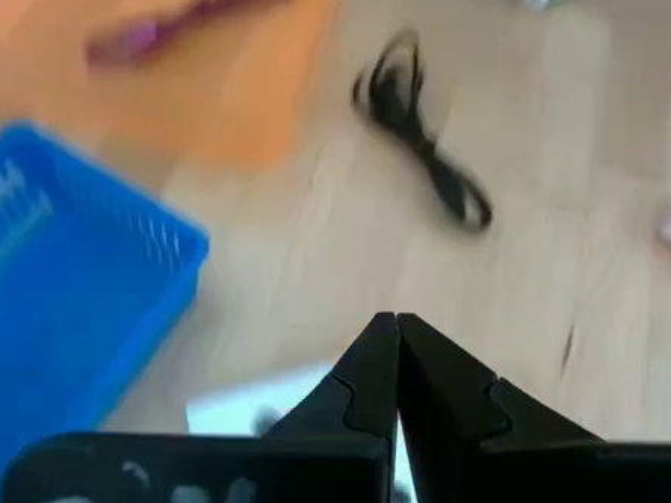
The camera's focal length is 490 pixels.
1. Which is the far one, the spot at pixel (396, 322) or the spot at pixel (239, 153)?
The spot at pixel (239, 153)
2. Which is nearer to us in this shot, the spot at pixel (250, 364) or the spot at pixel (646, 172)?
The spot at pixel (250, 364)
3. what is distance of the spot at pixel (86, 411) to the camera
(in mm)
189 mm
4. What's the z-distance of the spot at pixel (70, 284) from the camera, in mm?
241 mm
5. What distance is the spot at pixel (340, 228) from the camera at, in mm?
269 mm
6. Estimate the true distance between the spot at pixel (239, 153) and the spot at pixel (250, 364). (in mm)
122 mm
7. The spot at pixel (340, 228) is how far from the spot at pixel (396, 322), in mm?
173 mm
